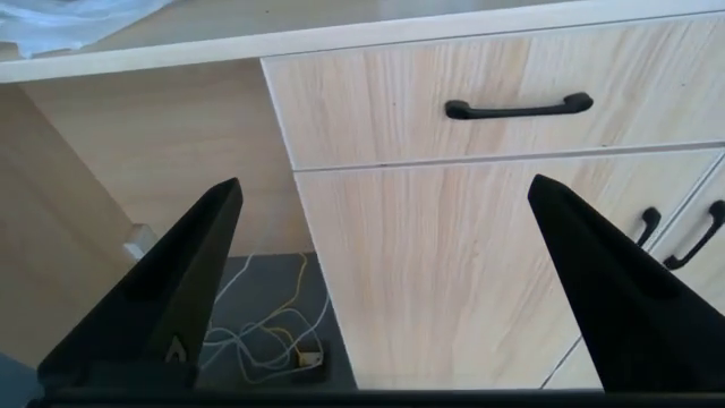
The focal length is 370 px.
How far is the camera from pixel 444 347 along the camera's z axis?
808 mm

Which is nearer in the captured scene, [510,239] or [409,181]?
[409,181]

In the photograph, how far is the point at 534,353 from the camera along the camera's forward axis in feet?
2.736

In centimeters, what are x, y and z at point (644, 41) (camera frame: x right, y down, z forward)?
(23.0, -13.1, 30.7)

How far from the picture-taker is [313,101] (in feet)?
1.089

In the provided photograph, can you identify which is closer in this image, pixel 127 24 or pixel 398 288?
pixel 127 24

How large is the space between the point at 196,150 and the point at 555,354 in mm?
1049

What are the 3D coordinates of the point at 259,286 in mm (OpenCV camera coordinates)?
(-369, 304, 1358)

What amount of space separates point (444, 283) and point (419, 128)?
1.034ft

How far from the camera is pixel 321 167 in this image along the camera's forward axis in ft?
1.282

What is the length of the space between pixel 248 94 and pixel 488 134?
2.371 ft

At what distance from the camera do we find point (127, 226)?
129.4 centimetres

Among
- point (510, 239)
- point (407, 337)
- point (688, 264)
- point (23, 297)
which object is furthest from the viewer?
point (23, 297)

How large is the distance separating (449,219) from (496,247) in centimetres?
10.5

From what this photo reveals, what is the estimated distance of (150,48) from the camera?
1.180 ft

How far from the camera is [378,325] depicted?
710mm

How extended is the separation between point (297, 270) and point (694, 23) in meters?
1.250

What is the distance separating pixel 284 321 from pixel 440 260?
87.5cm

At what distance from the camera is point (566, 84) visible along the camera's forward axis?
1.083 feet

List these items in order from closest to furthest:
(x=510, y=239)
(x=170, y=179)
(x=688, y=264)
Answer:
(x=510, y=239) → (x=688, y=264) → (x=170, y=179)

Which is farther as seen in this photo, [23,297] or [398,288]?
[23,297]

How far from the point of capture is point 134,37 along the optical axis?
0.369 meters

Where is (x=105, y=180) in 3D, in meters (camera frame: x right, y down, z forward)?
(-0.778, -0.064, 1.135)
